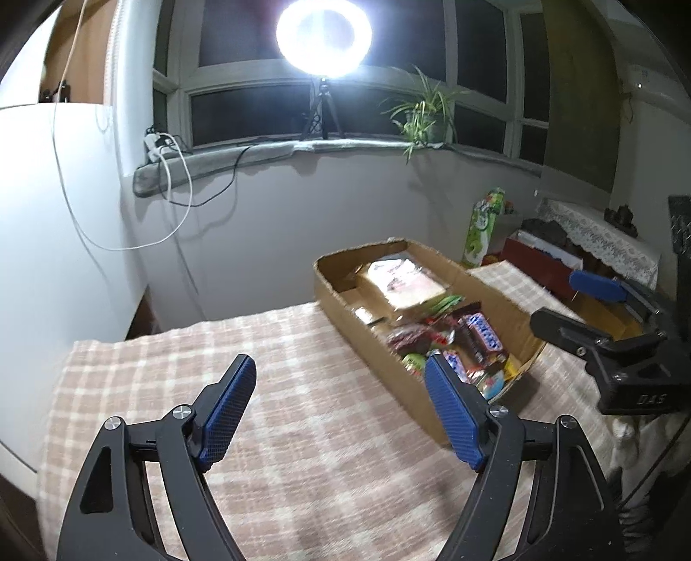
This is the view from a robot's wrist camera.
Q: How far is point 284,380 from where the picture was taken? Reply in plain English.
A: About 250 mm from the camera.
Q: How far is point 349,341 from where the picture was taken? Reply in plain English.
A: About 289 mm from the camera.
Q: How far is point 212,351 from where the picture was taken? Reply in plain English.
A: About 273 mm from the camera.
